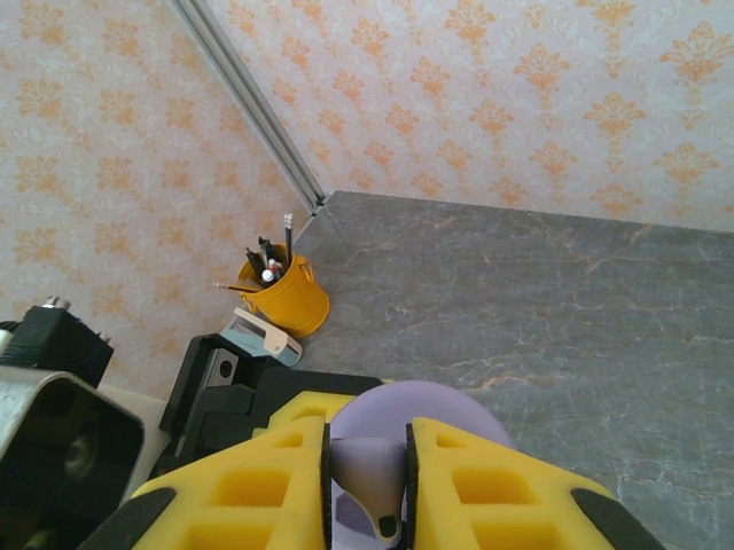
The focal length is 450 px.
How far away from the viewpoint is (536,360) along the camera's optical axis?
0.51 meters

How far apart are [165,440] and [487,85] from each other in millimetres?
532

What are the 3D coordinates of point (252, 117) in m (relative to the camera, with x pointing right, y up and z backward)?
(-0.214, 0.277, -0.804)

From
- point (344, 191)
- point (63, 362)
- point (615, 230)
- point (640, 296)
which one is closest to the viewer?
point (63, 362)

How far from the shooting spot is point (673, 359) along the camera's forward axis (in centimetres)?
45.6

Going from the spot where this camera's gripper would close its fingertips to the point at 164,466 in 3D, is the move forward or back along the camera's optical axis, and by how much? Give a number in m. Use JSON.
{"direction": "forward", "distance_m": 0.034}

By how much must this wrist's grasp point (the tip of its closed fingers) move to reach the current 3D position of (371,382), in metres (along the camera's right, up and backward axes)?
(-0.001, 0.004, -0.034)

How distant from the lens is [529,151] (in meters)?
0.58

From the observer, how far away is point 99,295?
0.67 meters

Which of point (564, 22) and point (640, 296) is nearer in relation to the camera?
point (564, 22)

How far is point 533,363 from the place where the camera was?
512mm

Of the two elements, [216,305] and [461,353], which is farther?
[216,305]

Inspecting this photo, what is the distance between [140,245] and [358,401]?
27.63 inches

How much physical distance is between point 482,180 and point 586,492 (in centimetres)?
64.5

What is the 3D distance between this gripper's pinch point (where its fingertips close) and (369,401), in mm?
12

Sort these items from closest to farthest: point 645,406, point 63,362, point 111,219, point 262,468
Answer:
point 262,468 < point 63,362 < point 645,406 < point 111,219

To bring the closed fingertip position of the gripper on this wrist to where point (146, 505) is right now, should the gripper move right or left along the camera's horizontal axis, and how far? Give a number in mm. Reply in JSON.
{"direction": "left", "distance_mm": 30}

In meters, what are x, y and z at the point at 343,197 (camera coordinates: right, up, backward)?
(-0.055, 0.144, -0.877)

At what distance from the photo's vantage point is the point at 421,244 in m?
0.71

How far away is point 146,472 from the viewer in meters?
0.12

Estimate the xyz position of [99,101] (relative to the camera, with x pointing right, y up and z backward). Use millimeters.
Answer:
(-381, 238, -621)

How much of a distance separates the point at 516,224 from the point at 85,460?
63.8 cm

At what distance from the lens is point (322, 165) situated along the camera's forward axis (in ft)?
2.83

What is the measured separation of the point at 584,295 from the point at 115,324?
26.71 inches

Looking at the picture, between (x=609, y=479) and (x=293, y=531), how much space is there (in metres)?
0.46

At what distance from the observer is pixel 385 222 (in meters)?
0.78

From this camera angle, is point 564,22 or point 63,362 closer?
point 63,362
